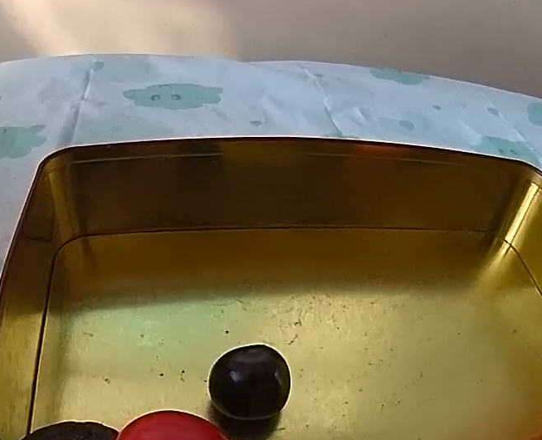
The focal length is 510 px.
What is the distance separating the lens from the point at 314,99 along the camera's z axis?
0.365 meters

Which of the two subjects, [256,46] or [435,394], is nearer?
[435,394]

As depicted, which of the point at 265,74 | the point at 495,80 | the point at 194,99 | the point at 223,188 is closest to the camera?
the point at 223,188

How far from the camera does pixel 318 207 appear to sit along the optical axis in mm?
239

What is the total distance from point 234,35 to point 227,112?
221 mm

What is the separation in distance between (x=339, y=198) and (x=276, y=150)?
41 millimetres

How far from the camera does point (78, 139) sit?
0.296 meters

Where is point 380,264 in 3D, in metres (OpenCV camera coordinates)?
(0.051, 0.019, 0.235)

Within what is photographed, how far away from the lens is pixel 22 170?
0.873ft

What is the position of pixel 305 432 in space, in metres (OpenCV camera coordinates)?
(0.014, 0.071, 0.163)

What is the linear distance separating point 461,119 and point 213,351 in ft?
0.979

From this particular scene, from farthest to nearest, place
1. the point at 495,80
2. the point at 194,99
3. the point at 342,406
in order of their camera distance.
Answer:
1. the point at 495,80
2. the point at 194,99
3. the point at 342,406

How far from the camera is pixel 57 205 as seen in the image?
0.656 feet

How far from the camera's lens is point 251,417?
0.157 m

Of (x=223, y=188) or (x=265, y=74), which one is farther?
(x=265, y=74)

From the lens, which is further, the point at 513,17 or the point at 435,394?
the point at 513,17

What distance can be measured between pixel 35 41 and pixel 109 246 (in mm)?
386

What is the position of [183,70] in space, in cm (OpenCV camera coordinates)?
(-6.3, -11.8, 38.4)

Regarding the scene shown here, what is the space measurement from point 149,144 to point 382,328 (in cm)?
12.0

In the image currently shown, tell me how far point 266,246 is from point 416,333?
0.077m

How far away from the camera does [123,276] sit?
20.9 cm

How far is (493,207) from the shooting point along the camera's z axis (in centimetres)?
25.3

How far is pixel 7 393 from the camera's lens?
0.127 m
